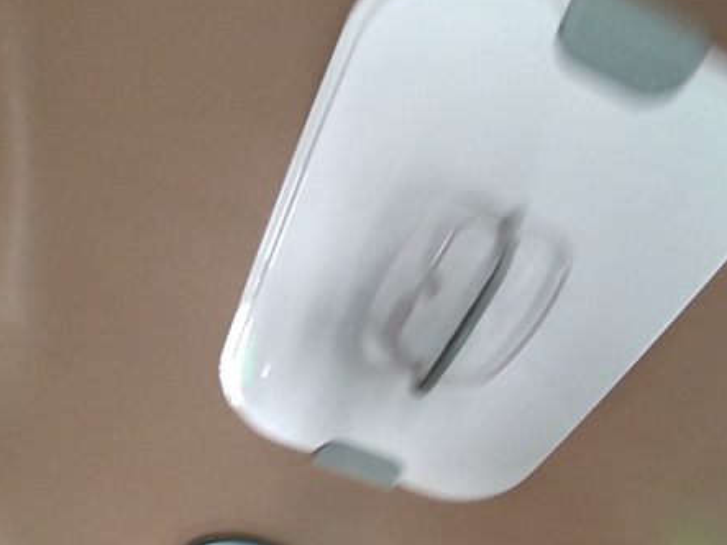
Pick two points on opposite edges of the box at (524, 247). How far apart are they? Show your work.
Real size ≈ 23.6 cm
Edge pixels: (294, 155), (681, 310)
Apparent size = √((681 - 294)² + (310 - 155)²) = 417 px
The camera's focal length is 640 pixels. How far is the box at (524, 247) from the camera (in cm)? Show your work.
Distance = focal length · real size / apparent size = 640 · 23.6 / 417 = 36.2 cm
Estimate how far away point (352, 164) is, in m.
0.327
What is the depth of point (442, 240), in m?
0.350
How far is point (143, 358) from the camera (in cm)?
62.3
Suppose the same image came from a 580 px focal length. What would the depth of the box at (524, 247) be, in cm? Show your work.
Distance = focal length · real size / apparent size = 580 · 23.6 / 417 = 32.8 cm
